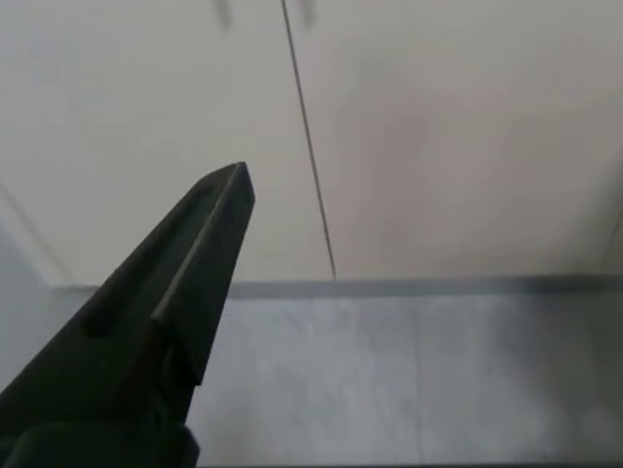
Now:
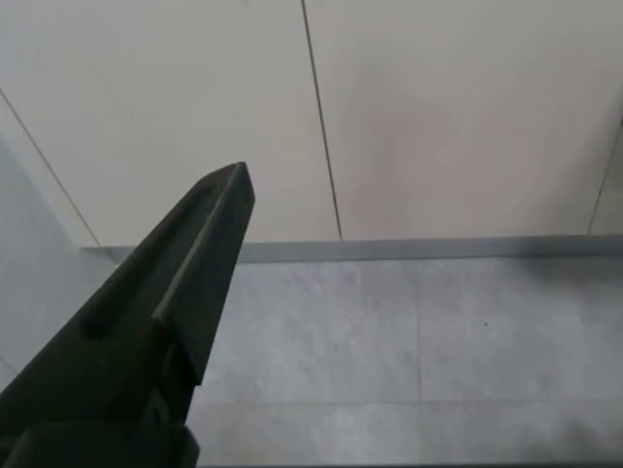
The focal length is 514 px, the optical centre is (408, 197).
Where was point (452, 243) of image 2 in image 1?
[455, 277]
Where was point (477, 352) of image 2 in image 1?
[483, 401]
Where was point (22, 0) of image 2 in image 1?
out of view
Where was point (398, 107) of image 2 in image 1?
[396, 143]
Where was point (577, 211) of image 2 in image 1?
[591, 249]
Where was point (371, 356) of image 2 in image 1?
[368, 405]
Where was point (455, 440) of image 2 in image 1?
out of view
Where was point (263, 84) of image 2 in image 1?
[247, 120]
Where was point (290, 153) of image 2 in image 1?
[279, 191]
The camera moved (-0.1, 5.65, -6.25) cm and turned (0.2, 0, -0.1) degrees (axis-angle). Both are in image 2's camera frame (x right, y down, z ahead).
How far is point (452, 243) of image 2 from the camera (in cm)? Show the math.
In image 1: (455, 277)
Lens distortion: small
Corrected for the turn = (455, 277) rotated by (-0.2, 0, 0.1) degrees = (455, 279)
Shift in y = 279 - 243 = 36 px
Pixels from centre = 279 - 197 = 82 px
Depth = (focal length · move down - pixels from centre · move ahead) / shift = (514 · 5.65 - 82 · (-6.25)) / 36 = (2904.1 - (-512.5)) / 36 = 3416.6 / 36 = 94.9 cm
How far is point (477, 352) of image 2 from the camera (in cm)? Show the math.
In image 1: (483, 401)
Lens distortion: small
Corrected for the turn = (483, 401) rotated by (-0.2, 0, 0.1) degrees = (483, 403)
Shift in y = 403 - 352 = 51 px
Pixels from centre = 403 - 197 = 206 px
Depth = (focal length · move down - pixels from centre · move ahead) / shift = (514 · 5.65 - 206 · (-6.25)) / 51 = (2904.1 - (-1287.5)) / 51 = 4191.6 / 51 = 82.2 cm
